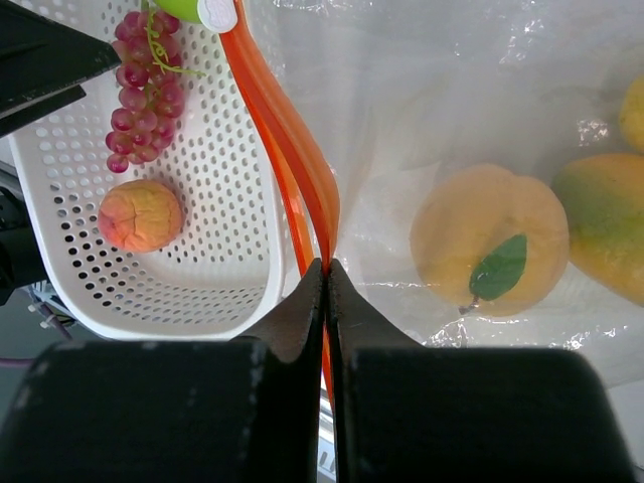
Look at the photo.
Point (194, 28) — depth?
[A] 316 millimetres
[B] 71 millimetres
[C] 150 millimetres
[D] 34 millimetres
A
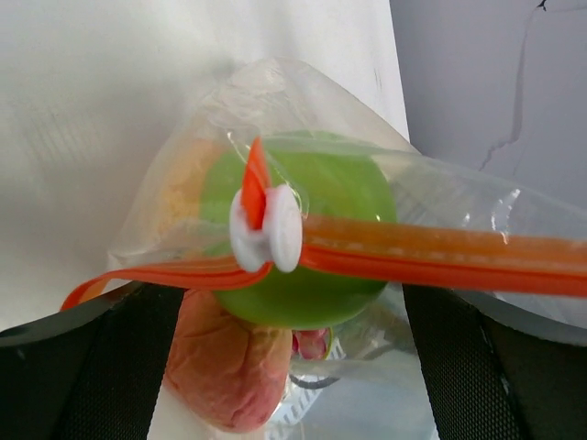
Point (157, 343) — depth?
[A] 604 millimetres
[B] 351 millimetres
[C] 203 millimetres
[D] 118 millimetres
D
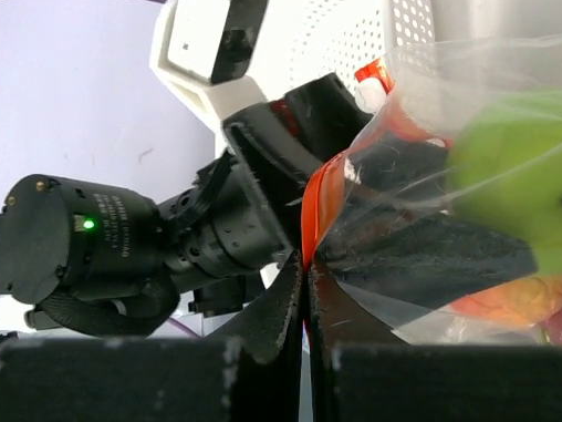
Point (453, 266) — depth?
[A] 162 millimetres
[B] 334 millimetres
A
